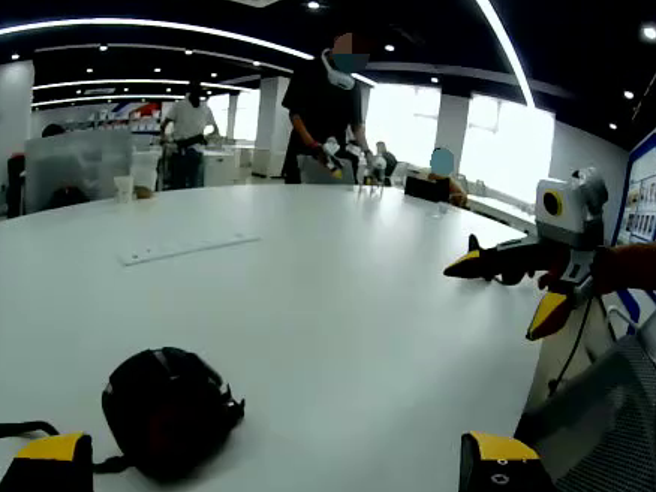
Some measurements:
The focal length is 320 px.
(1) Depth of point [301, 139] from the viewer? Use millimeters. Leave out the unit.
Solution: 1681
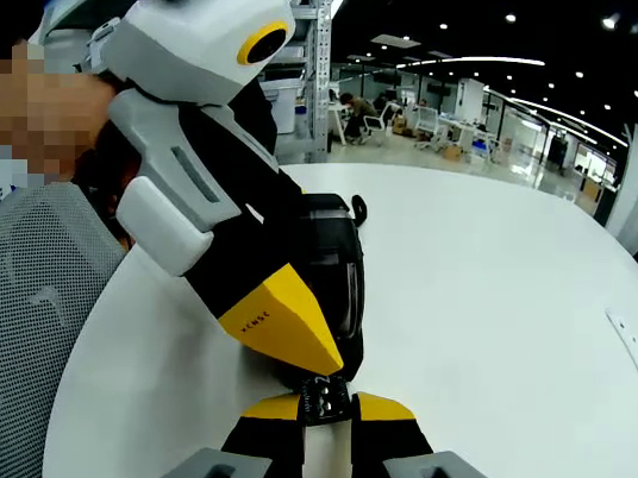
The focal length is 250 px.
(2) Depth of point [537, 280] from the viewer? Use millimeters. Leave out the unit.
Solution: 203
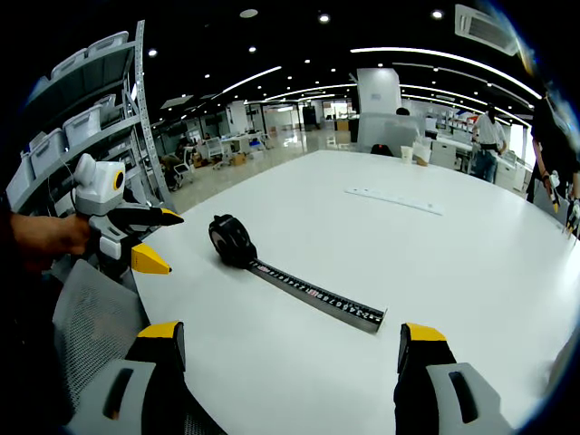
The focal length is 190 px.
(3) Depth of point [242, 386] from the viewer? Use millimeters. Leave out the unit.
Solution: 159
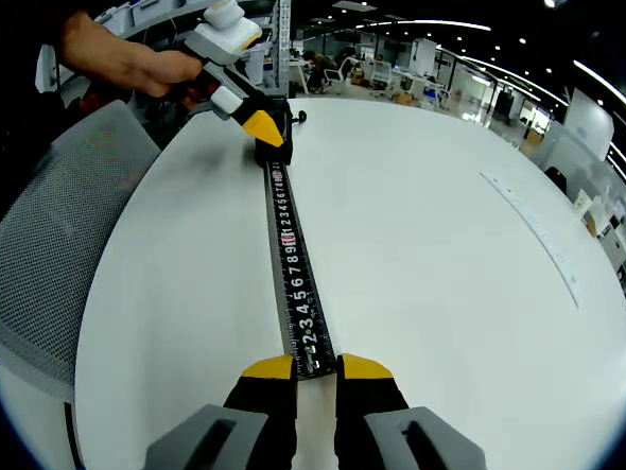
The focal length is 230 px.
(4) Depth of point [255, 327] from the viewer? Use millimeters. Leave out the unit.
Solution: 137
